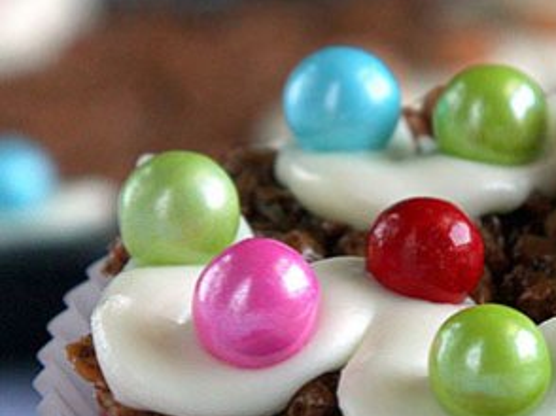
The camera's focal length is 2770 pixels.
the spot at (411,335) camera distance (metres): 0.219
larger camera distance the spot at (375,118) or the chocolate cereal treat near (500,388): spot at (375,118)
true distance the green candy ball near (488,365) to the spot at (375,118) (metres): 0.042
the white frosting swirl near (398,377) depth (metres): 0.215
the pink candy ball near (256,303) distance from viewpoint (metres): 0.214
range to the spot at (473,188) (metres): 0.236
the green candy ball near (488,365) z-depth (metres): 0.208
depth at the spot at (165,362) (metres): 0.219
